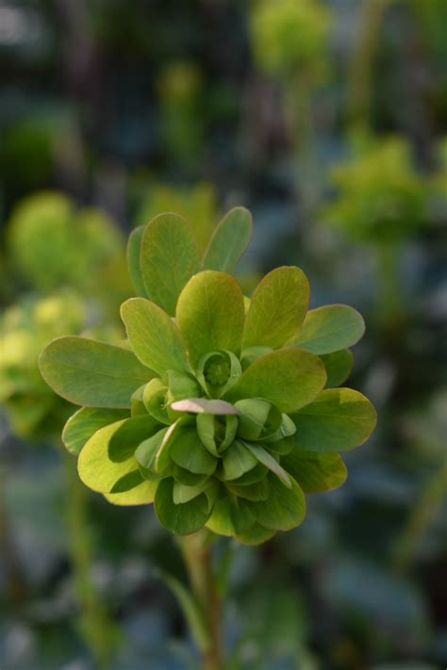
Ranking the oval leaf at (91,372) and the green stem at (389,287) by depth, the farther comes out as the green stem.
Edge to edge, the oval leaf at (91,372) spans 0.015 m.
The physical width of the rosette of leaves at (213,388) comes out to 0.075 m.
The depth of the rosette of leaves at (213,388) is 0.312 m.
